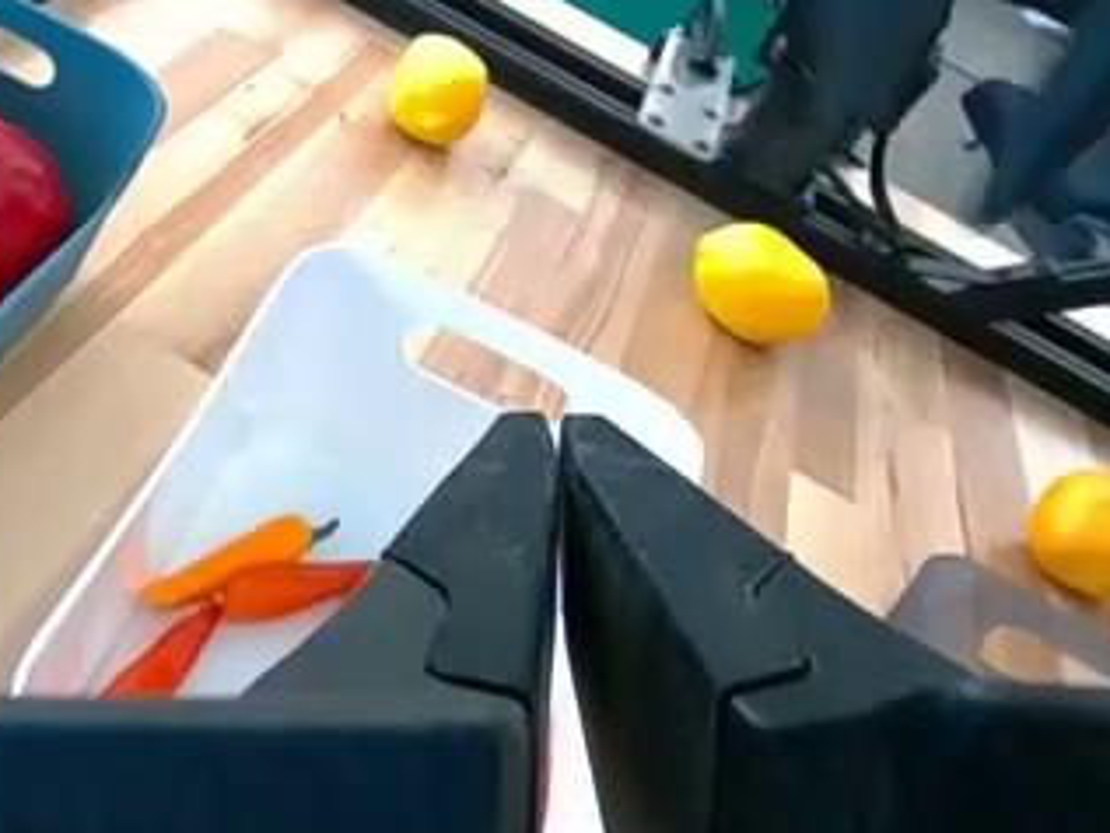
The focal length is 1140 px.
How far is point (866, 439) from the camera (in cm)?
54.8
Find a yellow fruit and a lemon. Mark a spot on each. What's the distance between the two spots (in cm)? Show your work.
Yellow fruit: at (758, 281), depth ≈ 55.0 cm
Lemon: at (1108, 516), depth ≈ 50.4 cm
Difference in the image plane ≈ 17.9 cm
Depth difference = 55.0 − 50.4 = 4.6 cm
Distance = √(difference in the image plane² + depth difference²) = √(17.9² + 4.6²) = 18.5 cm
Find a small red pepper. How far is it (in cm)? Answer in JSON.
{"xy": [176, 663], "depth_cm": 30.4}
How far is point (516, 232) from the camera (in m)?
0.561
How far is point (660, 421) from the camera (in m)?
0.351
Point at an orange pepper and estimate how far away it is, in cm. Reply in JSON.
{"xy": [278, 544], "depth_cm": 33.9}
